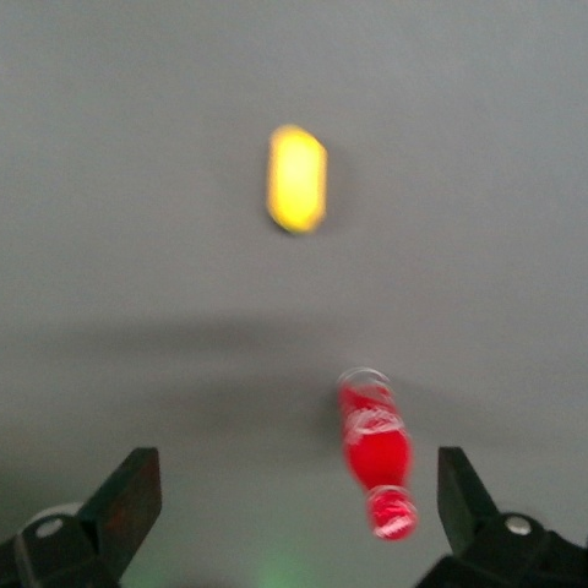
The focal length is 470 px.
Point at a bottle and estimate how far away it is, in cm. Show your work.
Pixel: (379, 450)
Opposite edges: (344, 456), (411, 450)
Size in pixels = √((411 − 344)² + (456 − 450)²) = 67 px
True size ≈ 5.0 cm
Depth = focal length × true size ÷ size in pixels = 470 × 5.0 ÷ 67 = 35.1 cm
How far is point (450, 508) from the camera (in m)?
0.122
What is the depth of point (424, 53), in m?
0.394
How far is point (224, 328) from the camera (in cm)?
44.8
